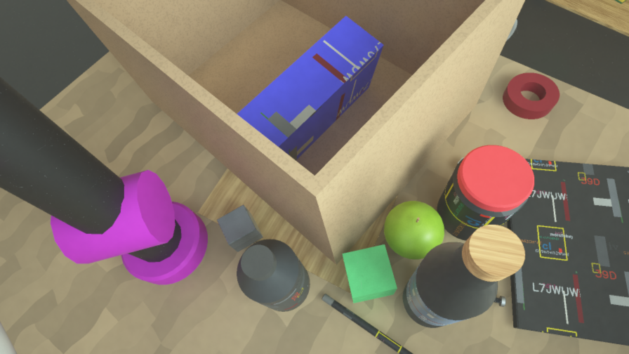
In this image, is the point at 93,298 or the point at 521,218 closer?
the point at 521,218

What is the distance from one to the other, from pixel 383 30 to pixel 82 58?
1598 mm

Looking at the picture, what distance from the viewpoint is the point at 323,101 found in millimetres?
422

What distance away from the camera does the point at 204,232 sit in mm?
467

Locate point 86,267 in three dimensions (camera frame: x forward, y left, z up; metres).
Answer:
(0.482, 0.303, -0.120)

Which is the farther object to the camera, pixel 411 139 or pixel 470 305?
pixel 411 139

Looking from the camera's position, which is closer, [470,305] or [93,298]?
[470,305]

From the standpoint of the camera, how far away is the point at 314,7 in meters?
0.596

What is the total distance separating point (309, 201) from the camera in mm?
272

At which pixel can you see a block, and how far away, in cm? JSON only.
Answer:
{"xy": [239, 228], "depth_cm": 43.7}

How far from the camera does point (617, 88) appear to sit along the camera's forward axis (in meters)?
1.232

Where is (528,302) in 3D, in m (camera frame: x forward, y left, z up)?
(0.391, -0.231, -0.135)

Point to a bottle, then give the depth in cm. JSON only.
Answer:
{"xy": [273, 275], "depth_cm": 33.4}

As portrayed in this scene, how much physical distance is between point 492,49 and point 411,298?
0.271 metres

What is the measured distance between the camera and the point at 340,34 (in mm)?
451

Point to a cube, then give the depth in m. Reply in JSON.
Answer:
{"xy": [369, 273], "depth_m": 0.386}

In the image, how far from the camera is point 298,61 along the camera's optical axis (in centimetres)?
43.7

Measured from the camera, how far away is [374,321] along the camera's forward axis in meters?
0.412

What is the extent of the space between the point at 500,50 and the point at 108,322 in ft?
1.866

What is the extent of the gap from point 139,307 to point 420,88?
415mm
